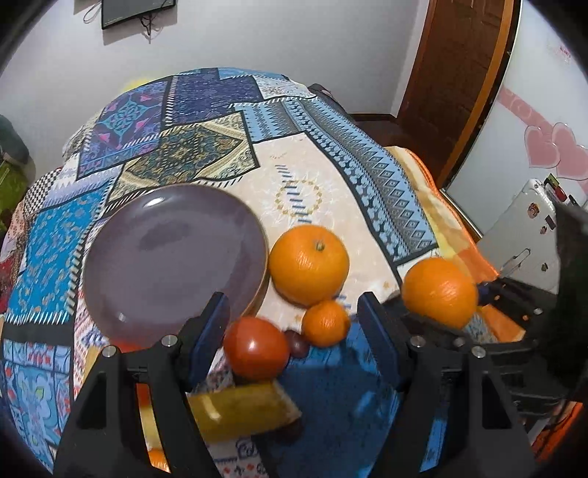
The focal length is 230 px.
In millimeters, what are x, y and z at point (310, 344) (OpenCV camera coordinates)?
(12, 85, 165)

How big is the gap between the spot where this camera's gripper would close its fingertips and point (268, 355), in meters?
0.045

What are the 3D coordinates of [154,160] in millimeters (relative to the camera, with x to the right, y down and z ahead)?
(-233, -127, 308)

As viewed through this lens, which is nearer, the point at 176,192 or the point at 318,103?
the point at 176,192

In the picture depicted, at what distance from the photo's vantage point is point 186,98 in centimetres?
38.6

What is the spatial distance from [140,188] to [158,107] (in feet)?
0.797

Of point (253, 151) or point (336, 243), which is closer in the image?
point (336, 243)

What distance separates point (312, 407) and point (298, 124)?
416mm

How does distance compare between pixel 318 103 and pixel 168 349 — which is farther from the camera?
pixel 318 103

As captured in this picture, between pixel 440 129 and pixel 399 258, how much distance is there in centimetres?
187.9

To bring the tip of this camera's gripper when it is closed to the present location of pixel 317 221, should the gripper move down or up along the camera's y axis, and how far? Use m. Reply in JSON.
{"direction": "up", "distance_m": 0.052}

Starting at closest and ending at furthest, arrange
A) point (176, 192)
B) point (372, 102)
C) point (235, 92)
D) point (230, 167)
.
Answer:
point (176, 192)
point (230, 167)
point (235, 92)
point (372, 102)

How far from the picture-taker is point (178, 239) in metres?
0.211

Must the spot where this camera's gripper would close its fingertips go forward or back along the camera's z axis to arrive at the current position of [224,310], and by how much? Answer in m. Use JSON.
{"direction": "back", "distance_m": 0.026}

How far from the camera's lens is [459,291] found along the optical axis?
0.118 meters

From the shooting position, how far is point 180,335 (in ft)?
0.253

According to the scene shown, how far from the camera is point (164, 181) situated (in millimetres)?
273

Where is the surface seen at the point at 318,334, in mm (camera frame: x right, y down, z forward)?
(17, 71, 156)

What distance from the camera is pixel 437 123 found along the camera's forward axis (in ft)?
4.765

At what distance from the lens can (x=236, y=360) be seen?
128 mm

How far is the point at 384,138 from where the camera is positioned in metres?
1.673

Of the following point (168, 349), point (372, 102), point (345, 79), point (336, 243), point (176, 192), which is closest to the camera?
point (168, 349)

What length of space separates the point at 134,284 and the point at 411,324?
0.235m

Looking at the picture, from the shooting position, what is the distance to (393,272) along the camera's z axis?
21.3 cm

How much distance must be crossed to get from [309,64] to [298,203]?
1.479m

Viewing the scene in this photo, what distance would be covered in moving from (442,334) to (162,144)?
461mm

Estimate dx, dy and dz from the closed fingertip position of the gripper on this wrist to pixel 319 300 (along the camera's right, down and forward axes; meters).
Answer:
(0.020, 0.016, 0.045)
